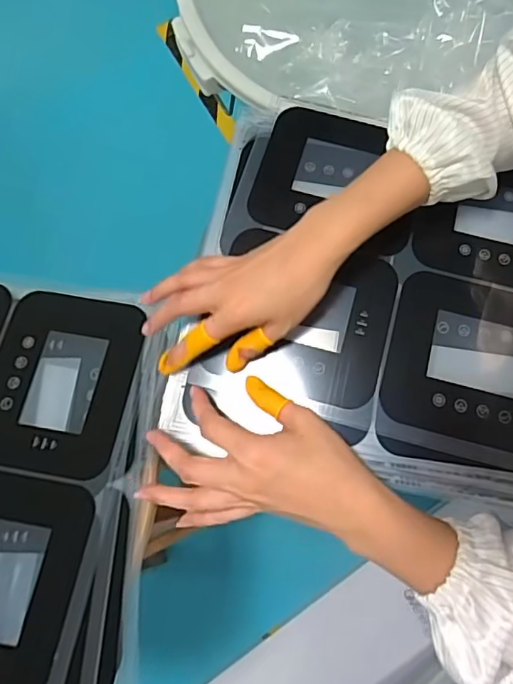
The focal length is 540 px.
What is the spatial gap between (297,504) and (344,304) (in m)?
0.154

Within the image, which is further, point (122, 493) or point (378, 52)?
point (378, 52)

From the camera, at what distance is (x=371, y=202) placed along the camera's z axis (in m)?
0.388

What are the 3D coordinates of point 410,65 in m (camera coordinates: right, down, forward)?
(0.218, -0.393, 0.684)

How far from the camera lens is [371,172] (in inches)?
15.67

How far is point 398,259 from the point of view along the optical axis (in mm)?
452

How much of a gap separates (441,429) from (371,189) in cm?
19.4

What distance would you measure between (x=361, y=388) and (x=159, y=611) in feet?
2.572

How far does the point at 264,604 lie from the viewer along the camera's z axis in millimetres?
1101

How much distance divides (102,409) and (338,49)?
578 millimetres

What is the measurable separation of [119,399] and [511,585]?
1.114ft

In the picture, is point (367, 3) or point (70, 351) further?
point (367, 3)

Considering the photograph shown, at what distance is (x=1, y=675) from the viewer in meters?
0.510

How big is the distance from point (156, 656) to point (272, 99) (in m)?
0.943

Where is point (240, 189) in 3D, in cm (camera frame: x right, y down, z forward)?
(-1.3, -13.8, 47.3)

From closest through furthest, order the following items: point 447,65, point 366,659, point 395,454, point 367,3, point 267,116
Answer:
point 395,454 < point 267,116 < point 447,65 < point 367,3 < point 366,659

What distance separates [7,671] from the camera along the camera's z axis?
509 millimetres

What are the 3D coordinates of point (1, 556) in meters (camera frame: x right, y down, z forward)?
(-0.193, 0.158, 0.521)

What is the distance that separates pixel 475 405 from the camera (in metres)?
0.425

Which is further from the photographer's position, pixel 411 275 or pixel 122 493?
pixel 122 493

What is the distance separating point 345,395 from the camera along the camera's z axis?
0.440 metres

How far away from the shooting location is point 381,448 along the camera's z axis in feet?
1.418

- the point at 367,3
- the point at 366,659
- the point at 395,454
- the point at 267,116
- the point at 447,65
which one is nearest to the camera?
the point at 395,454
